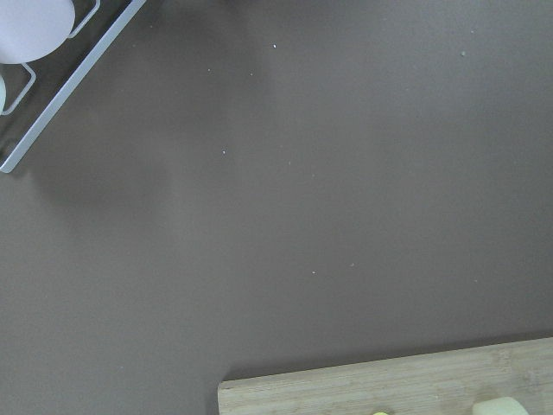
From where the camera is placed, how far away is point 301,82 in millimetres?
375

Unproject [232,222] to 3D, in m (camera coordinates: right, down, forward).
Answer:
(-0.039, 0.011, 0.359)

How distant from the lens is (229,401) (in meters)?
0.329

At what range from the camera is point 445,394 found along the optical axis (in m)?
0.339

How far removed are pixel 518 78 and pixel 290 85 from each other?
0.223 metres

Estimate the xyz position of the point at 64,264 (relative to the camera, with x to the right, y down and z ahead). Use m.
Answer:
(-0.184, 0.047, 0.347)

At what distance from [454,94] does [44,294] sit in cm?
41.3

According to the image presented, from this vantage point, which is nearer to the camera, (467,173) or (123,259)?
(123,259)

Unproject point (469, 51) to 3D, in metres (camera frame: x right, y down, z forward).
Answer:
(0.187, -0.153, 0.388)

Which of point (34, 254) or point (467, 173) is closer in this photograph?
point (34, 254)

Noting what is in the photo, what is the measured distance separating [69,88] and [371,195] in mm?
287

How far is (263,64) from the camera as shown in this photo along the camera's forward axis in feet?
1.229

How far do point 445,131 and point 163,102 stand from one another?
0.263 meters

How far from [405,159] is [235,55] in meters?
0.185

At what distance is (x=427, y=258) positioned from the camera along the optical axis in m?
0.367

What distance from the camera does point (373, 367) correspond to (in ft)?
1.109

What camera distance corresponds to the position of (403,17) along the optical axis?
0.388 meters

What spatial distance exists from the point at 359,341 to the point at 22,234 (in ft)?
1.012

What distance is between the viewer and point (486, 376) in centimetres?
34.3

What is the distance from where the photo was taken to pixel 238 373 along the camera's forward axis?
347 millimetres

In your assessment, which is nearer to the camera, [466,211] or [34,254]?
[34,254]
